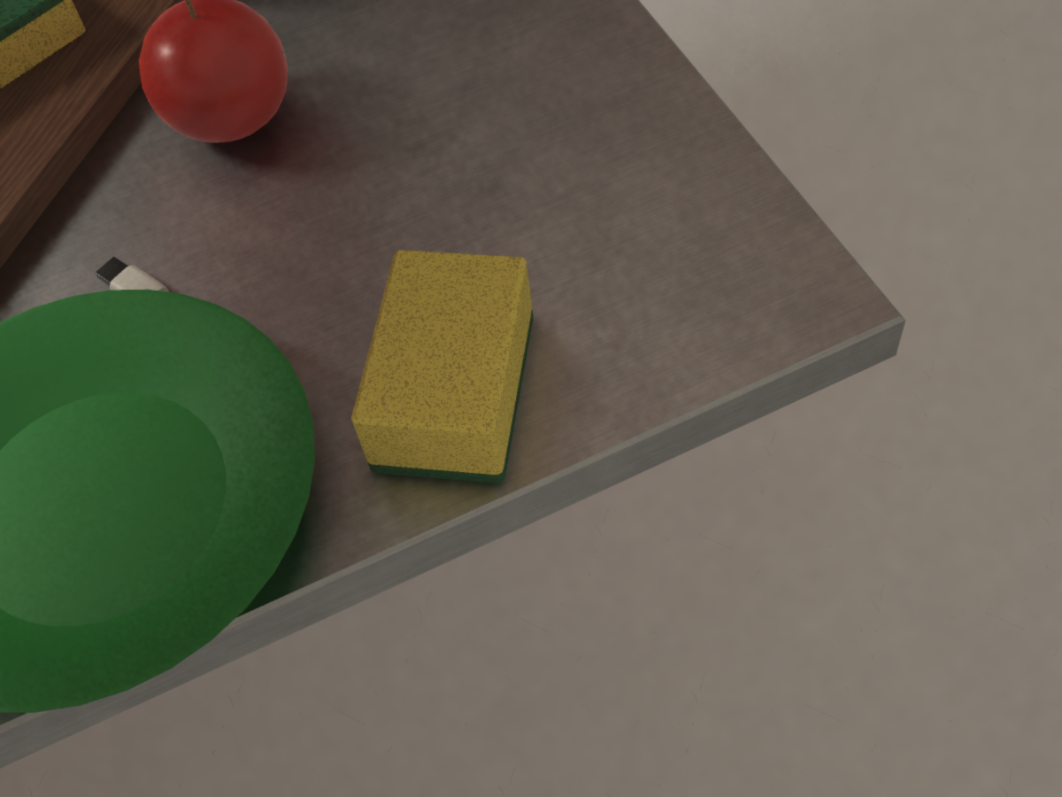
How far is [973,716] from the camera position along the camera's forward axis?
109.0cm

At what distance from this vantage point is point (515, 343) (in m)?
0.51

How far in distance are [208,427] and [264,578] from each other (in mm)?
92

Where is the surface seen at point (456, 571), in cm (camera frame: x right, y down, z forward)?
(-7.2, 16.7, 120.8)

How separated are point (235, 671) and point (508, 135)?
0.73 metres

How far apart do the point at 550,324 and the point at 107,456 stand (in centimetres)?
19.6

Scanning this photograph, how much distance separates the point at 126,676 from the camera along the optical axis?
450 mm

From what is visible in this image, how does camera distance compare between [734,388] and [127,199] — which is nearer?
[734,388]

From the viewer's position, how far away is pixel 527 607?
1181 millimetres

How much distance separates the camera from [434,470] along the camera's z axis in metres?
0.51

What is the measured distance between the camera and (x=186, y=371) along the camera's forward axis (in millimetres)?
539

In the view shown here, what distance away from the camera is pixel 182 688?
3.821 feet

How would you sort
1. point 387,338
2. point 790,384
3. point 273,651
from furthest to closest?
point 273,651
point 790,384
point 387,338

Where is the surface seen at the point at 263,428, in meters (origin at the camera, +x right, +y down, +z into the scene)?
(-0.110, 0.012, 0.515)

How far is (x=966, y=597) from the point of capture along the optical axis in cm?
115.1

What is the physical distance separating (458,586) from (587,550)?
0.421 feet

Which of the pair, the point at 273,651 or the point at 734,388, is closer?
the point at 734,388
